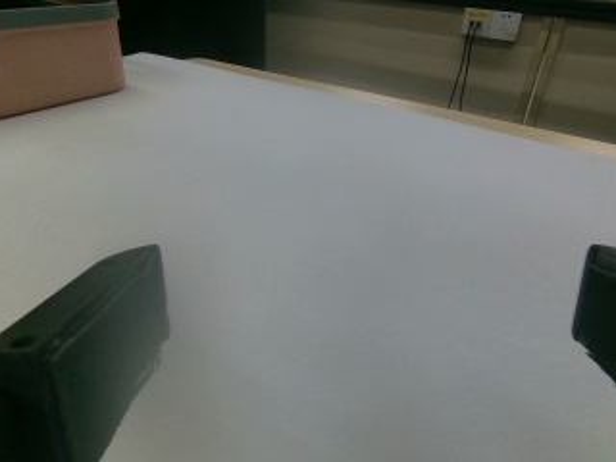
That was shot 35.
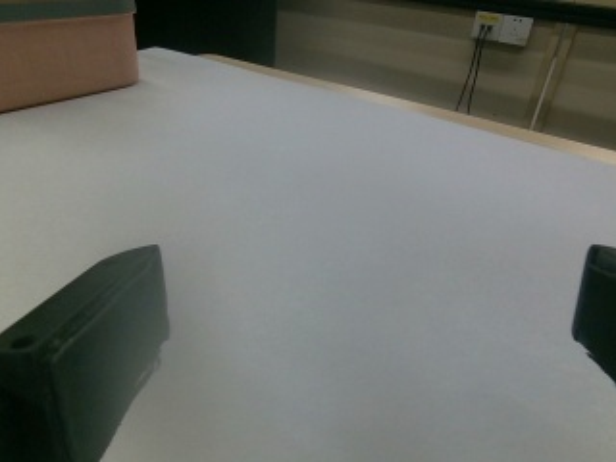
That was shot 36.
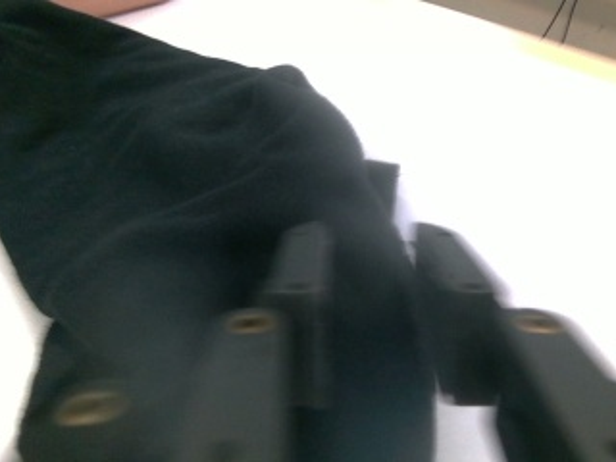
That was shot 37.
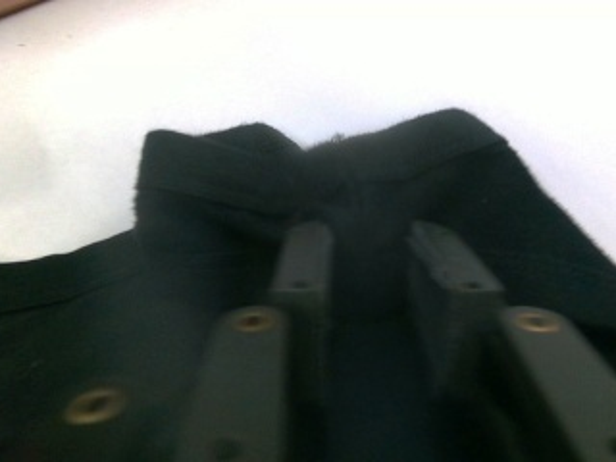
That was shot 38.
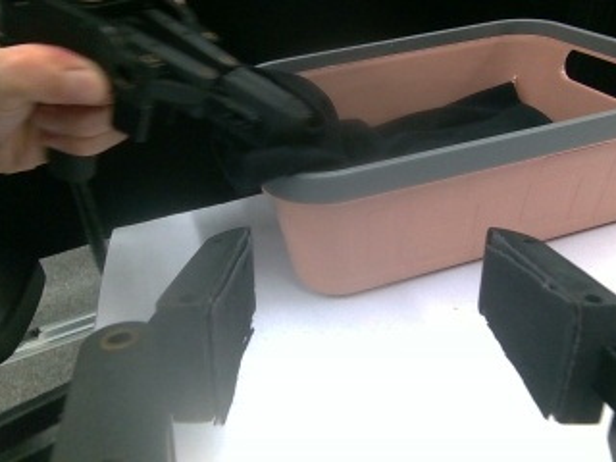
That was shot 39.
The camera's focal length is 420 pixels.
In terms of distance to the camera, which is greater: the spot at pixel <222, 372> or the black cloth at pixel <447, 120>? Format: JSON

{"result": "black cloth at pixel <447, 120>"}

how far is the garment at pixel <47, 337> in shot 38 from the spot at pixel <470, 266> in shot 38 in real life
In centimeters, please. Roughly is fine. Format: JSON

{"result_cm": 10}

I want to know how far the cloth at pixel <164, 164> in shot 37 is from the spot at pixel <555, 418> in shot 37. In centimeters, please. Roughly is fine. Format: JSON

{"result_cm": 16}

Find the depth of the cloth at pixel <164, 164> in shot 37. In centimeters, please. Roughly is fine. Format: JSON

{"result_cm": 18}

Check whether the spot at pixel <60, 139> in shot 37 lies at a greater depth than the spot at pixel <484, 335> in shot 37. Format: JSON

{"result": true}

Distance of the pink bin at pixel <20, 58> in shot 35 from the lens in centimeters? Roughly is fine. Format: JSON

{"result_cm": 39}

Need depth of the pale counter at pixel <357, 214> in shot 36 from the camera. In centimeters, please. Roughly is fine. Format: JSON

{"result_cm": 28}

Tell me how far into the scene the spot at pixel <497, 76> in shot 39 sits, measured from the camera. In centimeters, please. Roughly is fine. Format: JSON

{"result_cm": 38}

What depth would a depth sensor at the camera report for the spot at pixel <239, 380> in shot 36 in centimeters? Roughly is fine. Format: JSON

{"result_cm": 17}

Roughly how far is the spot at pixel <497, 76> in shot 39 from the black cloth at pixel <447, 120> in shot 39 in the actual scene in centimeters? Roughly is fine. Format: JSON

{"result_cm": 7}

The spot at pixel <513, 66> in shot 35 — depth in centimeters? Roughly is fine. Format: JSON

{"result_cm": 132}

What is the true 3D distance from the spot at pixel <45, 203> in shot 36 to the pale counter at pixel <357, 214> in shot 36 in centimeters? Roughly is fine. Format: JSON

{"result_cm": 20}

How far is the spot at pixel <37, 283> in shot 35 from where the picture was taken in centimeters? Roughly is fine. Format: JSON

{"result_cm": 22}

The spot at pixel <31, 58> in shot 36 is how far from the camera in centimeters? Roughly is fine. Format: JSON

{"result_cm": 39}

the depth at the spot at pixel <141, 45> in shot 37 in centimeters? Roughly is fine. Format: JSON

{"result_cm": 22}

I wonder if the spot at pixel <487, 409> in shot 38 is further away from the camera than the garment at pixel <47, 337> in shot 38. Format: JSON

{"result": false}

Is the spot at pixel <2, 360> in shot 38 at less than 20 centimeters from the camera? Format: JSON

{"result": true}

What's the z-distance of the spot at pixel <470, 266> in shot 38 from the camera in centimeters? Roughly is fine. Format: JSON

{"result_cm": 8}

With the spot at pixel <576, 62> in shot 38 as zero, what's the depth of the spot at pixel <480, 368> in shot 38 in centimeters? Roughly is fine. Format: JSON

{"result_cm": -7}

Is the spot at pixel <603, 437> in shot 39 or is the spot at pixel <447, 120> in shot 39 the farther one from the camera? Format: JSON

{"result": "spot at pixel <447, 120> in shot 39"}

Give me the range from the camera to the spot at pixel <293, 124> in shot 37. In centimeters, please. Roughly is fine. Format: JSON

{"result_cm": 17}

